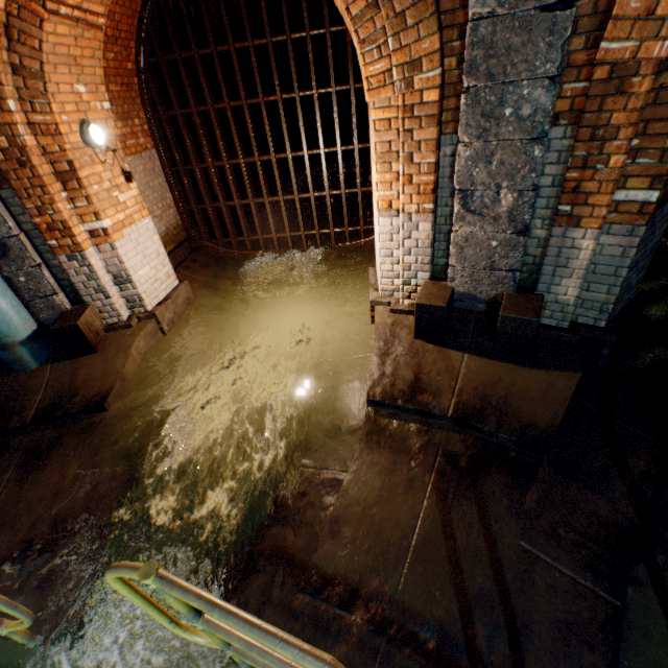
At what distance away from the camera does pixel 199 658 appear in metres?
3.86

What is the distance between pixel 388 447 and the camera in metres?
2.94

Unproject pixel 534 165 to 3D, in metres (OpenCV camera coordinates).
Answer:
(1.64, -1.38, 2.73)

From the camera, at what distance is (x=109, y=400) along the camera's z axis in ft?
12.3

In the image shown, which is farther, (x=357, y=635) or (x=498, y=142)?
(x=498, y=142)

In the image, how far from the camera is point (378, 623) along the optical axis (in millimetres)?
1977

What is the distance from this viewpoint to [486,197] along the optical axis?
3.02m

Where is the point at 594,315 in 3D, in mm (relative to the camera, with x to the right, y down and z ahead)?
(2583, -181, 3312)

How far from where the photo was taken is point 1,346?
3891 millimetres

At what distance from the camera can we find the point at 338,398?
3.56m

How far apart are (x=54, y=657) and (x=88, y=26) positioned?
561cm

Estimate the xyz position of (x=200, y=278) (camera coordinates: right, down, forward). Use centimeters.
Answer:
(-252, -106, 631)

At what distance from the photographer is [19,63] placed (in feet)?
10.3

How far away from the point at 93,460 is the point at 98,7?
180 inches

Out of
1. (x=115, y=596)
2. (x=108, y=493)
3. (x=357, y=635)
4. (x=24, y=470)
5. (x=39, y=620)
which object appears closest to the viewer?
(x=357, y=635)

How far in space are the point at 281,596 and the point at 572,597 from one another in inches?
70.4

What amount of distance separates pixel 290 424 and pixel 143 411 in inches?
66.7

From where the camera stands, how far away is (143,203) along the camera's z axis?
4691 mm

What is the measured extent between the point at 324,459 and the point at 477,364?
5.86 feet

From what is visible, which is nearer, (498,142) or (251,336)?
(498,142)

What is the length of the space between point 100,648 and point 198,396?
7.35 feet

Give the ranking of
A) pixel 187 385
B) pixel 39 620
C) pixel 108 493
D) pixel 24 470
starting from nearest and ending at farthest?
pixel 39 620, pixel 108 493, pixel 24 470, pixel 187 385

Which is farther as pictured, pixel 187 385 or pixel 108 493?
pixel 187 385
